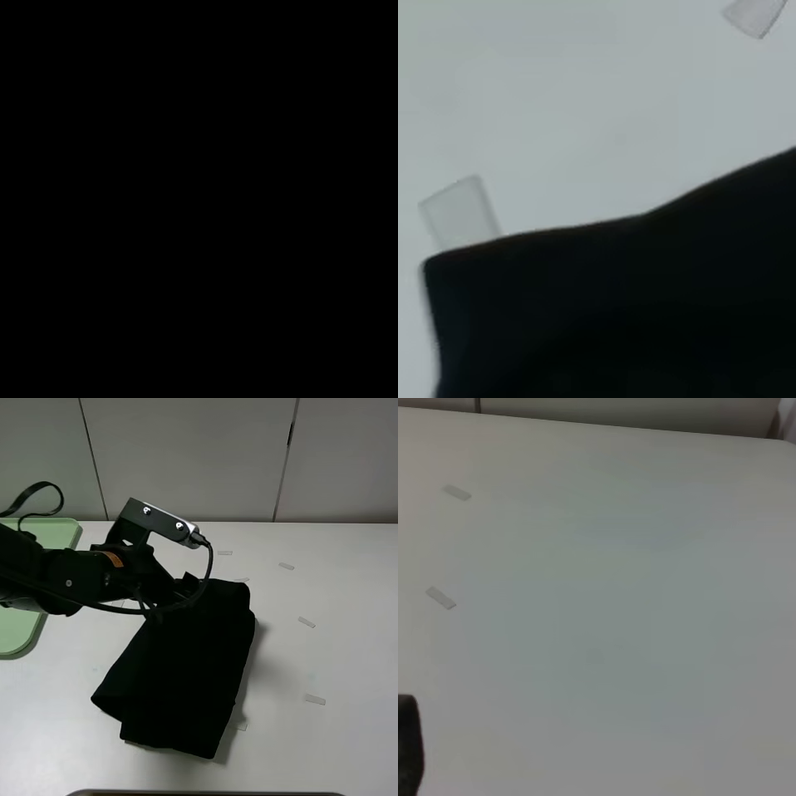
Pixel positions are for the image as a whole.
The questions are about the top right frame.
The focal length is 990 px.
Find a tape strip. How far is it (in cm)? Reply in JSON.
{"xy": [459, 207], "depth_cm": 25.7}
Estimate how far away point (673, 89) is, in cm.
27.0
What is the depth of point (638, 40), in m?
0.281
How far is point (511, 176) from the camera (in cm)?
26.0
